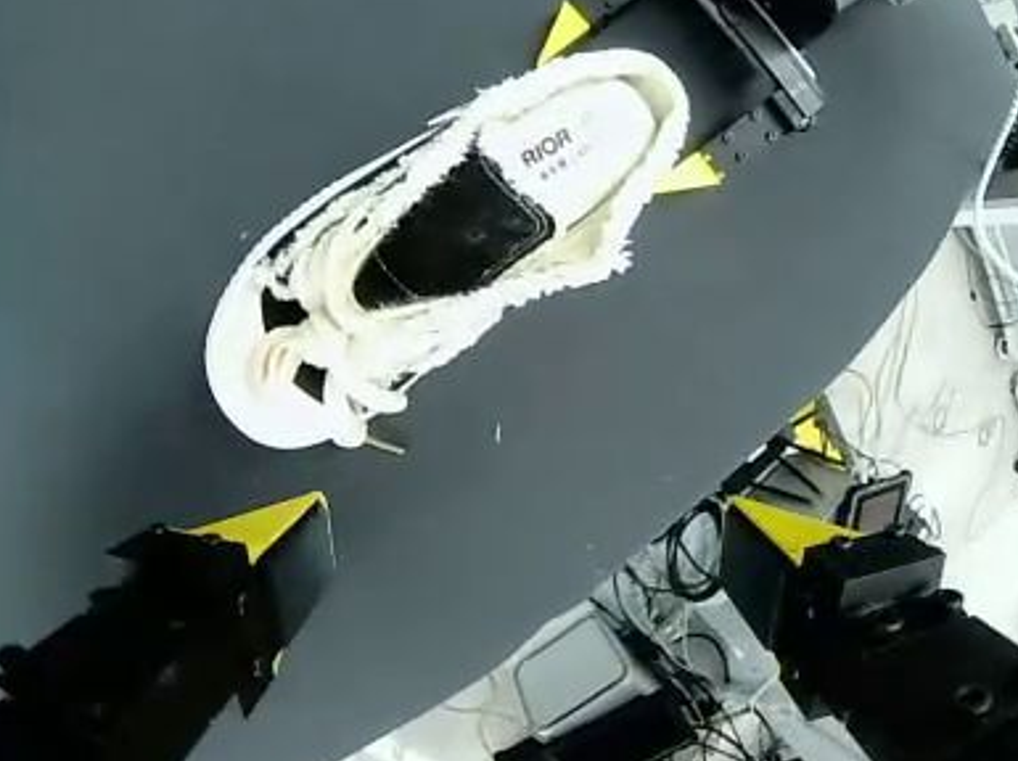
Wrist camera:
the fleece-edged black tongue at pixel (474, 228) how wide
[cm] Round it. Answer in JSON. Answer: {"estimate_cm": 4}
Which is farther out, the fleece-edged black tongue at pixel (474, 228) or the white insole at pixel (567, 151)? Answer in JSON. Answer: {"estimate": "white insole"}
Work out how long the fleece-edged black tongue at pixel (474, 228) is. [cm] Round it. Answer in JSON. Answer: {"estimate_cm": 6}
